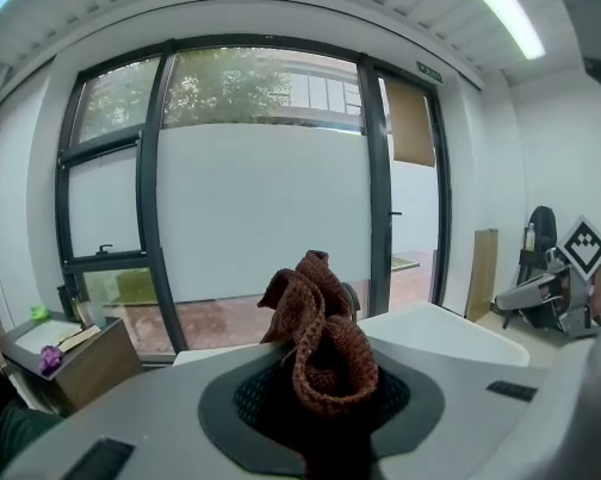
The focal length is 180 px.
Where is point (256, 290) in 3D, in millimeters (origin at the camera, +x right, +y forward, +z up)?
(-303, 1200, -343)

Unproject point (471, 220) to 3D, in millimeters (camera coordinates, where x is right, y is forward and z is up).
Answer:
(1591, 1275, 207)

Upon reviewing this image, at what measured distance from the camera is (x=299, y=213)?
121.8cm

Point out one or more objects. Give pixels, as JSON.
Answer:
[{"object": "crumpled reddish-brown knitted cloth", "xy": [320, 347]}]

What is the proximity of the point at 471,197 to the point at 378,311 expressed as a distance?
1.395m

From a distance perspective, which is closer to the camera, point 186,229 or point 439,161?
point 186,229

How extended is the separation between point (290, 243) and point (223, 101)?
1088mm

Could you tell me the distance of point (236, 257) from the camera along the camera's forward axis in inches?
45.33

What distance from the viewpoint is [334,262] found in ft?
4.292

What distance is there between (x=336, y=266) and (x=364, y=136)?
1044 mm

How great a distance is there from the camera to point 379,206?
1307 millimetres

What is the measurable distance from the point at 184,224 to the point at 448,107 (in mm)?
2556

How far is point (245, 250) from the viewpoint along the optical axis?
116.0 cm

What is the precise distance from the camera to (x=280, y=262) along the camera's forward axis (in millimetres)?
1220

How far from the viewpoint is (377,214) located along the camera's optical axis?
4.306 ft

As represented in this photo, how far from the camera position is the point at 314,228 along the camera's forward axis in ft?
4.098

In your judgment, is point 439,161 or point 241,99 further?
point 439,161

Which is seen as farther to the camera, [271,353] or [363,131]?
[363,131]
